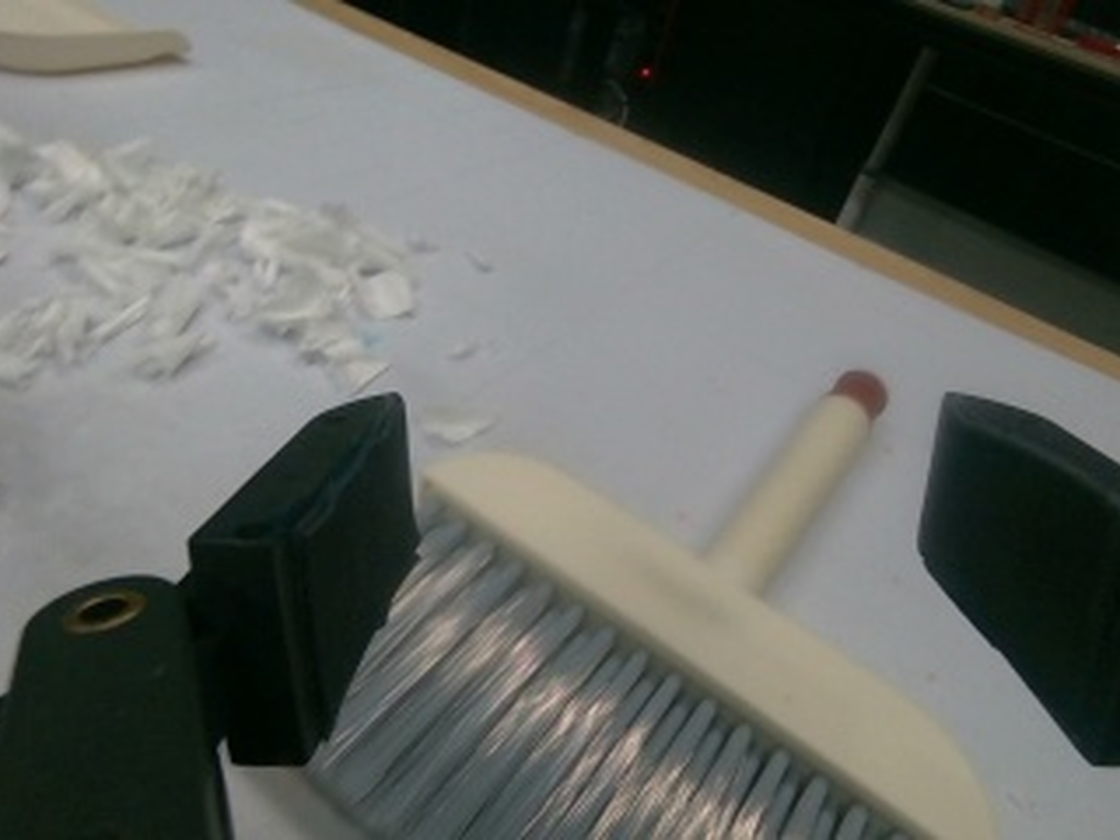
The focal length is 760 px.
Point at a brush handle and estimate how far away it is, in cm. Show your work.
Location: (761, 533)
Opposite edges: (775, 458), (829, 498)
Span in the image = √((829 − 775)² + (498 − 458)²) = 67 px
Real span ≈ 2.3 cm
Depth = focal length × real span ÷ span in the image = 760 × 2.3 ÷ 67 = 26.1 cm
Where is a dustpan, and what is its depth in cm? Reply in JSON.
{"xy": [29, 36], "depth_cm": 35.9}
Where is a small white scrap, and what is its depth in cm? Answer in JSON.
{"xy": [453, 428], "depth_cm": 25.2}
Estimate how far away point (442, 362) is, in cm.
27.8
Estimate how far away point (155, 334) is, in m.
0.25
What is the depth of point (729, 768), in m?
0.17
